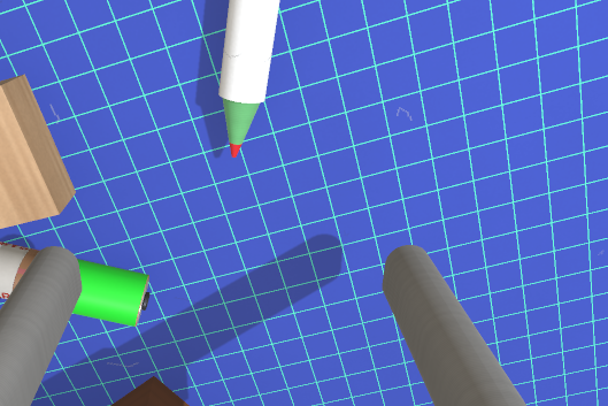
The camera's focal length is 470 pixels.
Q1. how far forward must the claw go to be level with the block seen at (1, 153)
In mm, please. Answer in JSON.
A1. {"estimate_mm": 11}

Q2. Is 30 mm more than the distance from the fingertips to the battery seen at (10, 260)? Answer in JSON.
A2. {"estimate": false}

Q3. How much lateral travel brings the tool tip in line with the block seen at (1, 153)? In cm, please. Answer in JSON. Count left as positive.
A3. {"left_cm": 5.5}

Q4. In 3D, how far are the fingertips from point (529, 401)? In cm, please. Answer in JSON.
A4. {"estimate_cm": 11.8}

